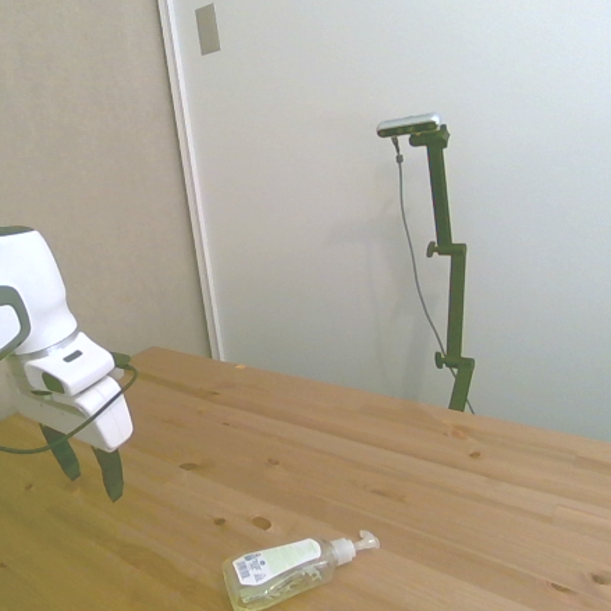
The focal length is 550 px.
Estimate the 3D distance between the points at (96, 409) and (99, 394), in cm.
1.7
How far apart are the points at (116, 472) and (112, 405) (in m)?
0.116
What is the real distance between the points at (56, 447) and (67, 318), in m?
0.200
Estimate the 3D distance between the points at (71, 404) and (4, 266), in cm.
17.4
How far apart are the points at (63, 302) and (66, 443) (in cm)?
21.7
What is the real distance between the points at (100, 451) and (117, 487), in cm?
6.9
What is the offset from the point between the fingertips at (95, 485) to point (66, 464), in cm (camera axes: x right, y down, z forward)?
-4.1, -2.3, 1.1
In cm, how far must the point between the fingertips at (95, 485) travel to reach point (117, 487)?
5.1
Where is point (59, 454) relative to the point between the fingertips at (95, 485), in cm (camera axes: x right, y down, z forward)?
-4.9, -3.8, 0.6
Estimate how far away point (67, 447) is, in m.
0.718
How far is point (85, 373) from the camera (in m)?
0.584
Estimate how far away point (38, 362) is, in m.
0.596
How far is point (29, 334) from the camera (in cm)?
56.8
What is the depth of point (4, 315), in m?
0.538
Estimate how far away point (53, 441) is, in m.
0.708
